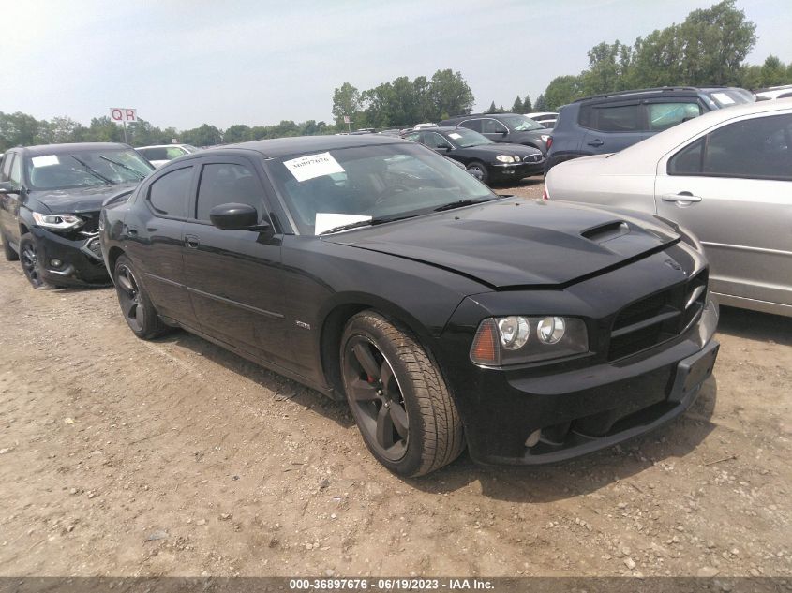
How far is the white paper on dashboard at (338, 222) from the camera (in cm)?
304.1
